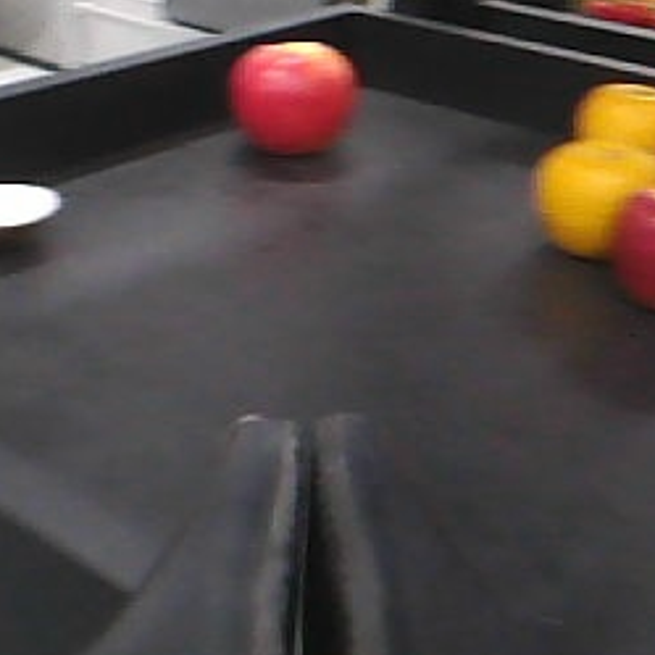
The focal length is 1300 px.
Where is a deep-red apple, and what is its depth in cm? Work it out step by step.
Pixel: (290, 88)
Opposite edges: (230, 98), (356, 98)
Size in the image = 356 - 230 = 126 px
True size: about 9.7 cm
Distance from the camera = focal length * true size / size in the image = 1300 * 9.7 / 126 = 100.1 cm
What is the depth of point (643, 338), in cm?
76.0
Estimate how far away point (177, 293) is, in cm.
78.6
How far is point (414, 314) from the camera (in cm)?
77.6
